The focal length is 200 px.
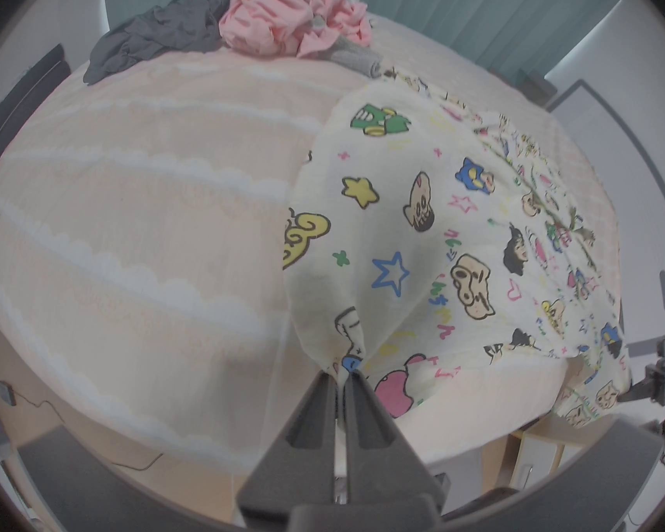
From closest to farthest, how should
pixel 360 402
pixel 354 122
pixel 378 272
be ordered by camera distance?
pixel 360 402 → pixel 378 272 → pixel 354 122

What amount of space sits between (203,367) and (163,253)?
64 mm

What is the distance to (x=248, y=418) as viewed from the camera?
81 millimetres

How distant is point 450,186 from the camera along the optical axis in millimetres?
153

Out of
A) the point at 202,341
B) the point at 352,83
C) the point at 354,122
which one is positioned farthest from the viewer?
the point at 352,83

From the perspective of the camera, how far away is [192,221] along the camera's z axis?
0.326 ft

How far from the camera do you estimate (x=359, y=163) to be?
0.132 metres

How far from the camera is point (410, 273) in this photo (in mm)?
119

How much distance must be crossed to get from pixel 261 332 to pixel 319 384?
3.8 cm

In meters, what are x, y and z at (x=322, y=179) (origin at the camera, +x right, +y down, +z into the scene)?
(-0.006, -0.056, 0.123)

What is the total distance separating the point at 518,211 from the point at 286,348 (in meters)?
0.268

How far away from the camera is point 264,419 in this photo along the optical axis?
0.083 m

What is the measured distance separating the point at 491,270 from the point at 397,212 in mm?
92

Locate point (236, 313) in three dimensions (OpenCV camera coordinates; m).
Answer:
(-0.048, 0.023, 0.093)

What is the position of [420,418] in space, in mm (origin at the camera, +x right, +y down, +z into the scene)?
(53, 94, 99)

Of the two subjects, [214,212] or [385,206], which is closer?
[214,212]

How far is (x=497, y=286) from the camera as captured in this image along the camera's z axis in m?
0.132

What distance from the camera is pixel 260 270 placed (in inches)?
4.01

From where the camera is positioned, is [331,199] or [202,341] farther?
[331,199]

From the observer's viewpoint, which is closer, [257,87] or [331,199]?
[331,199]

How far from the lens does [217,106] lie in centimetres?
13.0

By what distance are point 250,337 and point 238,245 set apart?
48mm

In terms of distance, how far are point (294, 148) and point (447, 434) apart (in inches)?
9.06
